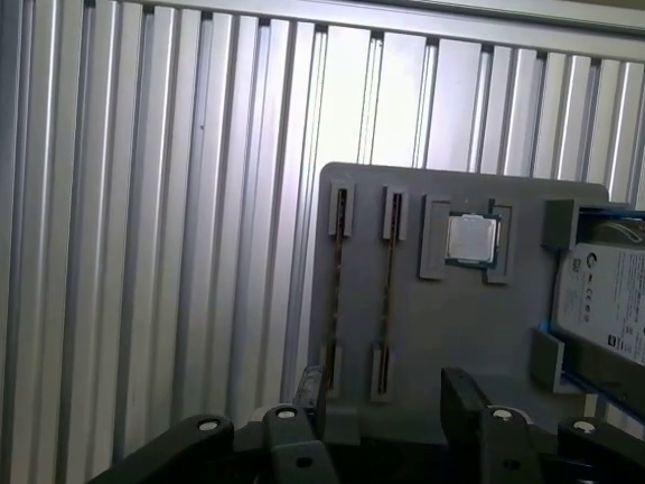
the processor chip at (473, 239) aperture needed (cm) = 3.3
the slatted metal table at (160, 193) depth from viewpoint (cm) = 30.8
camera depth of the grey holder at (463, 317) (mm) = 314
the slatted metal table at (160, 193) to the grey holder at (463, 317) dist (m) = 0.230
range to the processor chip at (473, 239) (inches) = 11.9
